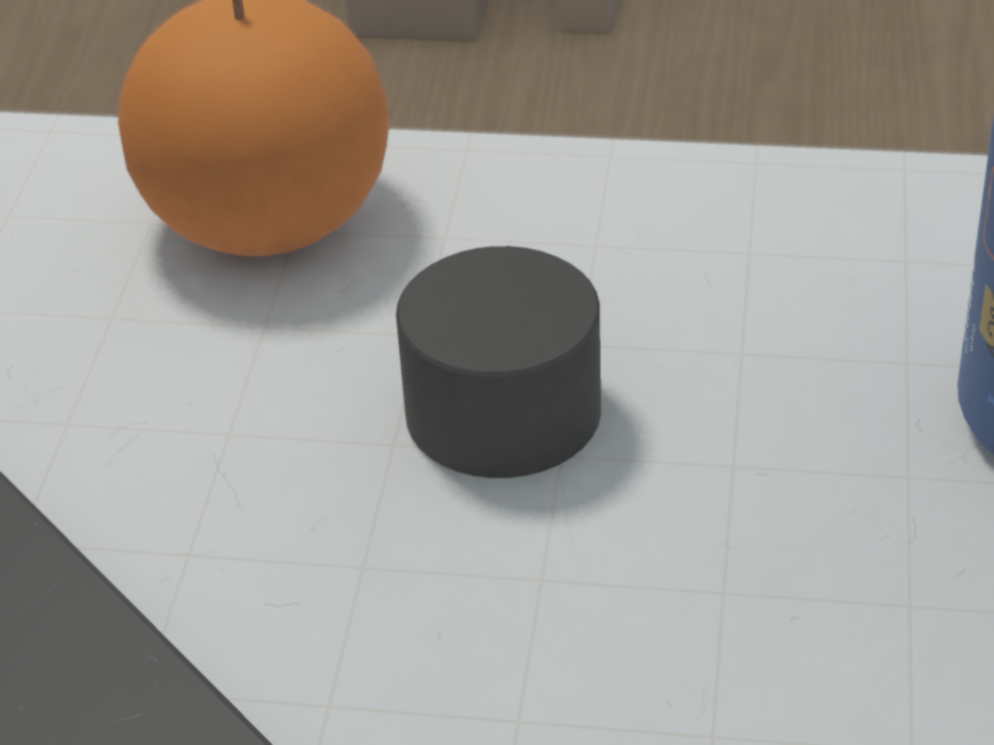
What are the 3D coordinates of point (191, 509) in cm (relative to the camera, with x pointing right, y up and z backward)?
(-6.8, -3.0, -47.6)

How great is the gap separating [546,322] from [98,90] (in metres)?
1.61

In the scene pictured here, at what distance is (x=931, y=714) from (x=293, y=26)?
220 mm

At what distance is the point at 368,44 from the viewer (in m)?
2.05

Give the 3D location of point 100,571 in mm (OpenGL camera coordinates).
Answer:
(-83, -42, -449)

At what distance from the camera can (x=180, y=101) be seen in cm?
50.4

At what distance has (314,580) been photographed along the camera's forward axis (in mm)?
458

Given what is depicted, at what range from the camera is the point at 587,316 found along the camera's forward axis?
471 millimetres

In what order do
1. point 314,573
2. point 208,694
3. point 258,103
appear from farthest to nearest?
point 258,103
point 314,573
point 208,694

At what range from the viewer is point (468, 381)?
18.14 inches

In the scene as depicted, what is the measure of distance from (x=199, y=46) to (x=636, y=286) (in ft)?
0.40

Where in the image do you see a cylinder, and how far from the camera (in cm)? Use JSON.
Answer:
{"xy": [500, 361], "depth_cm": 46.1}

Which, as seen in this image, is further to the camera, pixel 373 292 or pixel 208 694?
pixel 373 292

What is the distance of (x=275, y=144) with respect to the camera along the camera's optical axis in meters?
0.50

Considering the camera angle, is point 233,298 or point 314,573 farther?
point 233,298

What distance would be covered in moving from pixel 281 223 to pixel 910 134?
146.1 centimetres

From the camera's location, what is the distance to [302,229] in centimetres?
52.0

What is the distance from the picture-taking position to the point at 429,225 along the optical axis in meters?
0.55
